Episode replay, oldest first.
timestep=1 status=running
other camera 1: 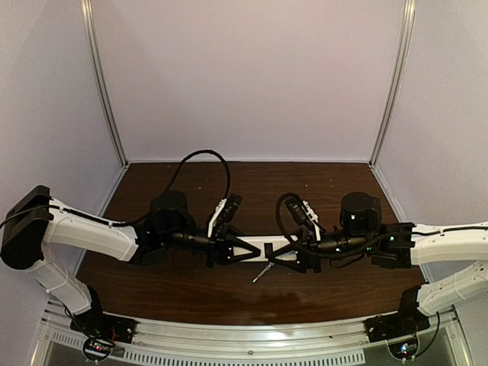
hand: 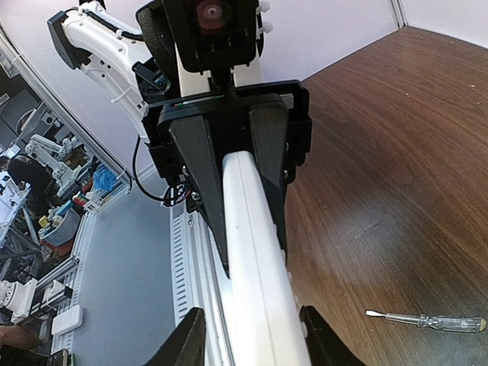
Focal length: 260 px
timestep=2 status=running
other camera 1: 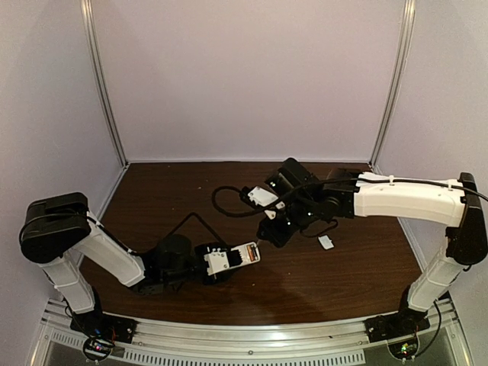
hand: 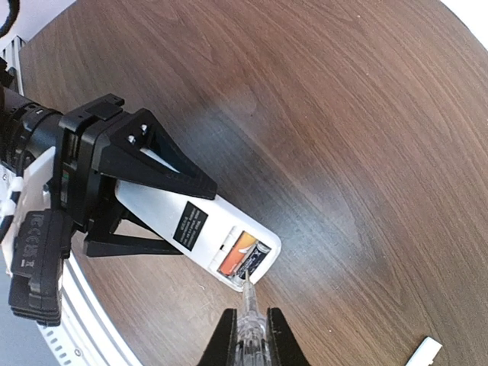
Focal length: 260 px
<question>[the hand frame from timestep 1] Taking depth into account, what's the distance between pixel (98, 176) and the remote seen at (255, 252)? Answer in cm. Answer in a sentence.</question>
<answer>That's roughly 91.2 centimetres.</answer>
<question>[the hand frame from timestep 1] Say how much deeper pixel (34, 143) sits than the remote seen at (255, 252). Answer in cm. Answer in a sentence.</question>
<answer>The gap is 91.4 centimetres.</answer>
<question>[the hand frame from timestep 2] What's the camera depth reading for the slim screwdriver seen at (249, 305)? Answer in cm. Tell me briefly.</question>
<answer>Looks like 10.6 centimetres.</answer>
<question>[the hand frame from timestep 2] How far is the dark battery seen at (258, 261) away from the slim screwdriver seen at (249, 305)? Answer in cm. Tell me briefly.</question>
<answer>~6.1 centimetres</answer>
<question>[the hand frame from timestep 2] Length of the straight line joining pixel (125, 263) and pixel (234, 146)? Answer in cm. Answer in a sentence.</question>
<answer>That's roughly 17.1 centimetres.</answer>
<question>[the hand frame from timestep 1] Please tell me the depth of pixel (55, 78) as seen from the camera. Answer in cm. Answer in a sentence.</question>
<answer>Pixel (55, 78) sits about 52.7 centimetres away.</answer>
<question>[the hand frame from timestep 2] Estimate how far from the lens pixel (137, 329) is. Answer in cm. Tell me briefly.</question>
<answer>23.2 centimetres, roughly.</answer>
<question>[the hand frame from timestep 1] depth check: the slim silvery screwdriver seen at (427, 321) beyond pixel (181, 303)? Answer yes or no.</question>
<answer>No</answer>
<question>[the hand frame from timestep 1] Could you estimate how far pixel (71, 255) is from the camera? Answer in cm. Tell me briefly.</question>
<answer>Approximately 62.9 centimetres.</answer>
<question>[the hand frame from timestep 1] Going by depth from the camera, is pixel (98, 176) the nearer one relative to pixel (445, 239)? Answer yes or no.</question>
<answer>No</answer>
